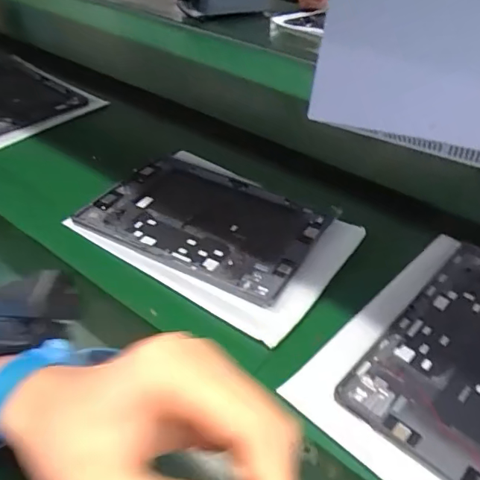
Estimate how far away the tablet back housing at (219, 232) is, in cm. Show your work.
Opposite edges: (74, 217), (331, 221)
Real size ≈ 29.4 cm
Size in pixels = √((331 - 74)² + (221 - 217)²) = 257 px
Focal length ≈ 490 px
Distance from the camera = focal length × real size / size in pixels = 490 × 29.4 / 257 = 56.1 cm
